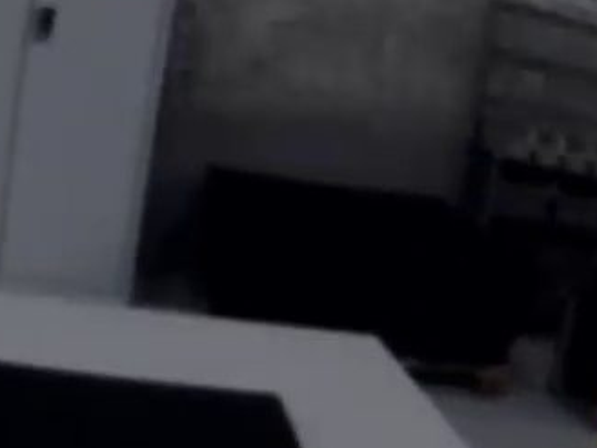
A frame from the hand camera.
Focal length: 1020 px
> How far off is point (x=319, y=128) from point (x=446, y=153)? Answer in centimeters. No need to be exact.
58 cm
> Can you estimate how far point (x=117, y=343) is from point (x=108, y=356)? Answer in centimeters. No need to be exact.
5 cm
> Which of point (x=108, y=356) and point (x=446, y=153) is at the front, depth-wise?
point (x=108, y=356)
